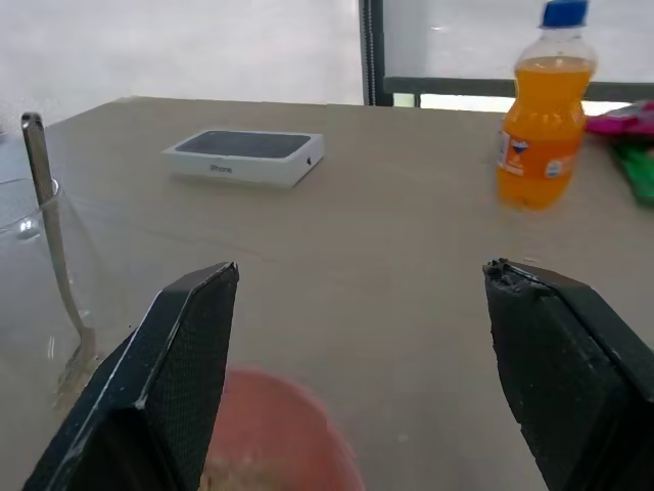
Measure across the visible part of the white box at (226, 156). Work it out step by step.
Actual size ≈ 19.0 cm
Edge pixels: (162, 153), (318, 161)
Size in the image = √((318 - 162)² + (161 - 153)²) = 156 px
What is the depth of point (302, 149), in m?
0.452
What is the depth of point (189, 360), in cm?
6.9
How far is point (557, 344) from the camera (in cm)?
6.8
